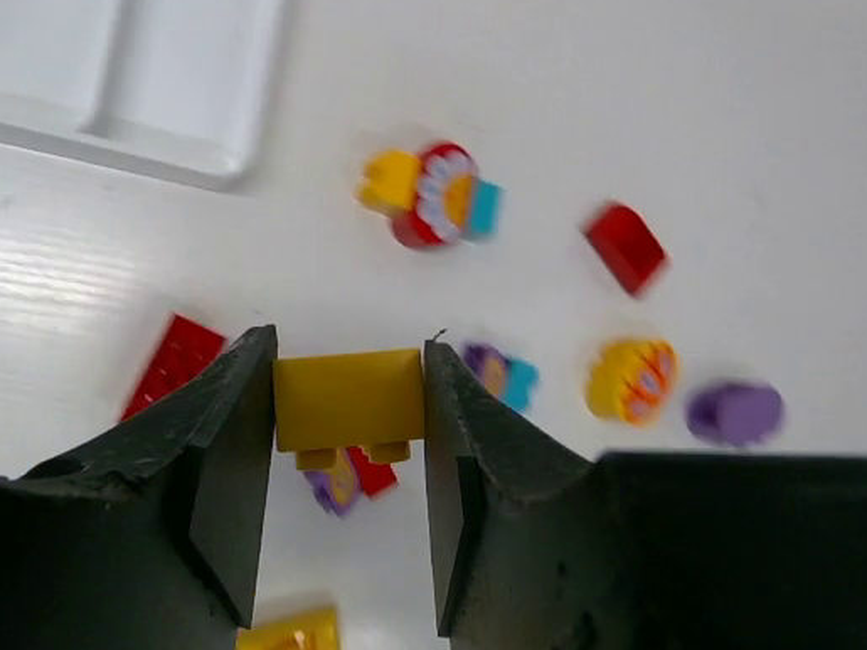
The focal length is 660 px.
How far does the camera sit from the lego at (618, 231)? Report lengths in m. I'd estimate 0.452 metres.
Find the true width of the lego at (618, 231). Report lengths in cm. It's about 3.7 centimetres across.
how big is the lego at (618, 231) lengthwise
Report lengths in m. Probably 0.058 metres.
